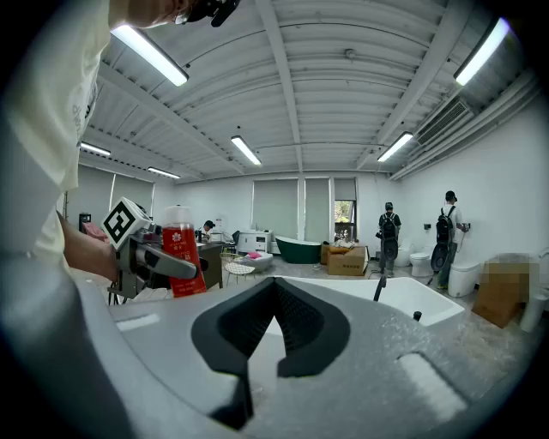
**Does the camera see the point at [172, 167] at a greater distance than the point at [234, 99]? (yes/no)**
Yes

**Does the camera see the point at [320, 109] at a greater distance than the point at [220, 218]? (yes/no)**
No

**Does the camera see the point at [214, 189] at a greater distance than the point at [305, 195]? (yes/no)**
Yes

